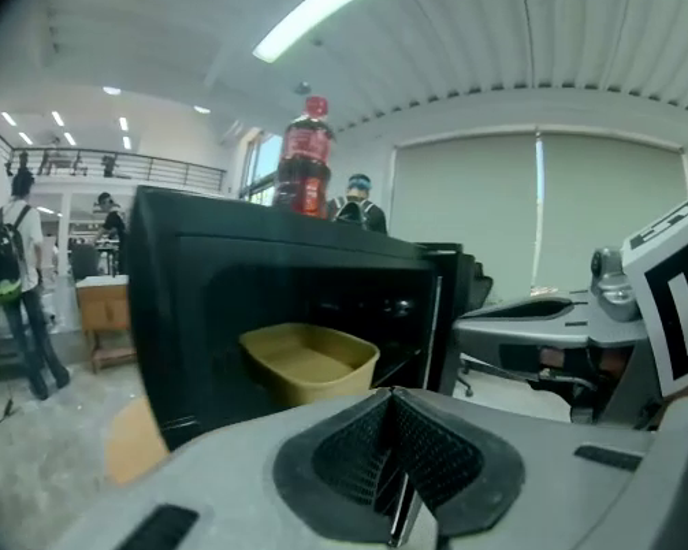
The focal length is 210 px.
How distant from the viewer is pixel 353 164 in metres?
2.75

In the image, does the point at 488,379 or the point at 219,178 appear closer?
the point at 488,379

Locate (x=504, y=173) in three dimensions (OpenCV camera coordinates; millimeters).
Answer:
(1563, -1066, 1584)

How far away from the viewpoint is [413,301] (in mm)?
343

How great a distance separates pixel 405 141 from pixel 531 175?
1.53 m

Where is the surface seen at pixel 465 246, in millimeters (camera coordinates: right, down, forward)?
(1258, -307, 1911)

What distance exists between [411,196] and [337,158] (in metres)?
1.38

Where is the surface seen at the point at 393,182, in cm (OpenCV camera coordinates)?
(60.9, -121.0, 250.9)

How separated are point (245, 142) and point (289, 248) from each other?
28.218 feet

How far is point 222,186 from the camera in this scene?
6.87 meters

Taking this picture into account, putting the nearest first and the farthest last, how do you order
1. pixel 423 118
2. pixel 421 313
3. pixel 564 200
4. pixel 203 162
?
pixel 421 313 → pixel 564 200 → pixel 423 118 → pixel 203 162

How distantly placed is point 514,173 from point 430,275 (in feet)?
7.14

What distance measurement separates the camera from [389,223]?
101.49 inches

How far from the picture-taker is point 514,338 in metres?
0.10

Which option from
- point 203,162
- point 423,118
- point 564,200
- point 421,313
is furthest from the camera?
point 203,162

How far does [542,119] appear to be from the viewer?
1136 millimetres

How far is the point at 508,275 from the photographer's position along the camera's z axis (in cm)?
161.2

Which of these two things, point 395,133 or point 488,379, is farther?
point 395,133

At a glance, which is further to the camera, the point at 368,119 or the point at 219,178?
the point at 219,178

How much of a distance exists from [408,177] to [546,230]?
1674 mm

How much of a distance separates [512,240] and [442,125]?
1.48 m

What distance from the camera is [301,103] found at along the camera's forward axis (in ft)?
7.06

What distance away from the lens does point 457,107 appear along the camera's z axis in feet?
5.32
